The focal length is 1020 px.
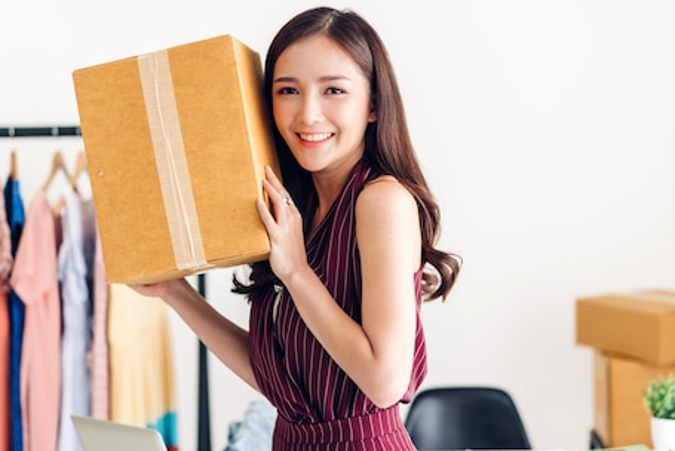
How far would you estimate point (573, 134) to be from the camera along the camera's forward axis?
3.61m

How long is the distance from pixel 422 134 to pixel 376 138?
1.98 metres

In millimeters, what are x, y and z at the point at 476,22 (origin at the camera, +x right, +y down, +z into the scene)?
(489, -710, 3584)

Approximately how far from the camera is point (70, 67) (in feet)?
11.8

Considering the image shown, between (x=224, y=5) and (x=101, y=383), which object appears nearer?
(x=101, y=383)

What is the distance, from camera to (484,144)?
11.8 feet

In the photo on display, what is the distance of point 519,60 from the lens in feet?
11.8

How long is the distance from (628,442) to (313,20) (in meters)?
1.88

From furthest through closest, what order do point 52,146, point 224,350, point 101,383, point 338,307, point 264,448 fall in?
point 52,146, point 101,383, point 264,448, point 224,350, point 338,307

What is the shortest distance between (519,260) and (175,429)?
1.35 meters

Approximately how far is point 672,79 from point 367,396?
2.44 m

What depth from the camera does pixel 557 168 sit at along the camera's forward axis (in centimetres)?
361

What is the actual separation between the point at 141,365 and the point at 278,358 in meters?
1.48

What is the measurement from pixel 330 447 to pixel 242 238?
36cm

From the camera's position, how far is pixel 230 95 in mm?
1545

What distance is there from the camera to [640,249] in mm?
3624

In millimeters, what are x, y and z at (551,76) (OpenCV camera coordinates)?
(752, -525, 3598)

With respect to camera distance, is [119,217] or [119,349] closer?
[119,217]

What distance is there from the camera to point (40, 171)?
353 centimetres

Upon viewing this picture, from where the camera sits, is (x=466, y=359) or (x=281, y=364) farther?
(x=466, y=359)

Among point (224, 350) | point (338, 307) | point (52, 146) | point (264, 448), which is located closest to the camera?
point (338, 307)

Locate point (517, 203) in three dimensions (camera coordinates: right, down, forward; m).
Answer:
(0.64, -0.08, 3.62)

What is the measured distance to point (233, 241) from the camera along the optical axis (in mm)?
1541
